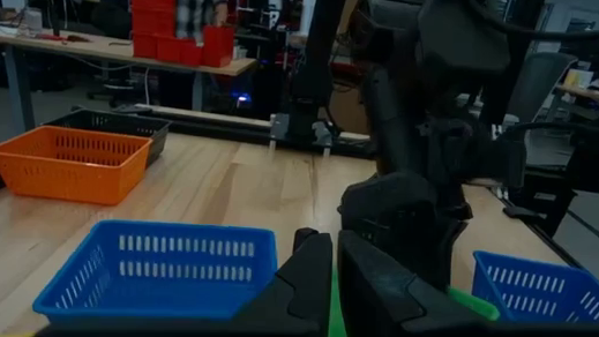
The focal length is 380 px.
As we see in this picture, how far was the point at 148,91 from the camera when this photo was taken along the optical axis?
332.2 centimetres

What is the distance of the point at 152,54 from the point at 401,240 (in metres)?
2.30

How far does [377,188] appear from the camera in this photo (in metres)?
0.24

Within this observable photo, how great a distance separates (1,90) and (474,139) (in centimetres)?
485.1

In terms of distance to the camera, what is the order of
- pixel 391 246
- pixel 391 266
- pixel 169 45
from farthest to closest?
pixel 169 45 → pixel 391 246 → pixel 391 266

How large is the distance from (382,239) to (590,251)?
9.860ft

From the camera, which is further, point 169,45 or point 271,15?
point 271,15

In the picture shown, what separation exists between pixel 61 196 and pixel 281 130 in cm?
42.6

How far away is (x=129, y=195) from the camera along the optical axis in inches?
19.86

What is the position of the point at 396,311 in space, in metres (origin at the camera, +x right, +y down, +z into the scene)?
(0.016, 0.024, 0.062)

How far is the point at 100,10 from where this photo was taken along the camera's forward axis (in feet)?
11.13

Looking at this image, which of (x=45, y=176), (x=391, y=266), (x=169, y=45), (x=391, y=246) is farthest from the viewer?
(x=169, y=45)

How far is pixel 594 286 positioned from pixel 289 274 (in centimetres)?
39.9

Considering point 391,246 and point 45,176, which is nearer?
point 391,246

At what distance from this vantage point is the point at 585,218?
296.4 centimetres

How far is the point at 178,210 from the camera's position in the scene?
0.48 meters

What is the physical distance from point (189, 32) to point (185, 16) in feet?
0.29

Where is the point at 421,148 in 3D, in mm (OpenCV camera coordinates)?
(87, -14, 265)

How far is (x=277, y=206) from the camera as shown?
53.7cm

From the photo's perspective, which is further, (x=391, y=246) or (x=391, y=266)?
(x=391, y=246)

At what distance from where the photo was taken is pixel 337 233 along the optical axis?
485mm

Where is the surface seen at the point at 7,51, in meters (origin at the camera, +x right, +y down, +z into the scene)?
(-2.086, -0.835, 2.717)

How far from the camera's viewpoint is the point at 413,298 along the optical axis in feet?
0.21
